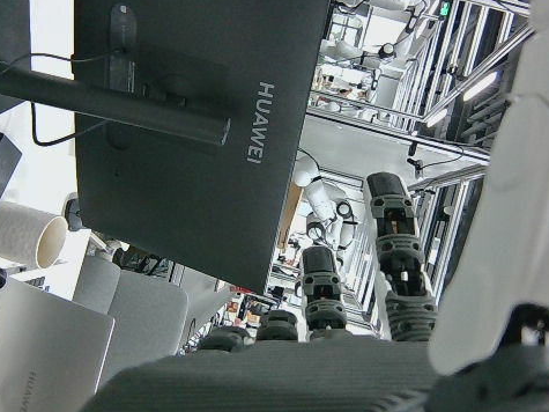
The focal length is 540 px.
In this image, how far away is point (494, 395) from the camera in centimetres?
7.0

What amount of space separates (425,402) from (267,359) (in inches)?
1.43

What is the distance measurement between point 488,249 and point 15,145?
0.855 meters

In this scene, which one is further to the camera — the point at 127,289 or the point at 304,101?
the point at 127,289

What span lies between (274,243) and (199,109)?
0.694 feet

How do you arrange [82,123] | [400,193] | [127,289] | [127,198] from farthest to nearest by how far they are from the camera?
[127,289] → [127,198] → [82,123] → [400,193]

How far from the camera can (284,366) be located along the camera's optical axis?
0.105m

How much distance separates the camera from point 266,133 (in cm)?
67.2

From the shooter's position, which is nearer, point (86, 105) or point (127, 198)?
point (86, 105)

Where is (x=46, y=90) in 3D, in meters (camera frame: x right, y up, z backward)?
(-0.259, 0.131, -0.616)

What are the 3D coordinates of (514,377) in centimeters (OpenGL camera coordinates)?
(3.1, -2.2, -6.8)

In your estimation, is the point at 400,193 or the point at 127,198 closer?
the point at 400,193

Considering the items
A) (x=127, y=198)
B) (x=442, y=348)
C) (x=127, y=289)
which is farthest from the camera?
(x=127, y=289)

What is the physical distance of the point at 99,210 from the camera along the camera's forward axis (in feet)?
2.717

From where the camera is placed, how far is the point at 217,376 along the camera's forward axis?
0.100 metres

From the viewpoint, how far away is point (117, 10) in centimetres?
66.3

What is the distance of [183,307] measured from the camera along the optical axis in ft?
5.993

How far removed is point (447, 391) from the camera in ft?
0.257

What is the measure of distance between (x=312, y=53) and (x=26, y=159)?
50.9 cm

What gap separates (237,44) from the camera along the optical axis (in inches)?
24.85

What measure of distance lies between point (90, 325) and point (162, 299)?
1.027 metres

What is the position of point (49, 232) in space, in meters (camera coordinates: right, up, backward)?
(-0.342, -0.039, -0.823)

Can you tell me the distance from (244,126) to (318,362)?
587 mm
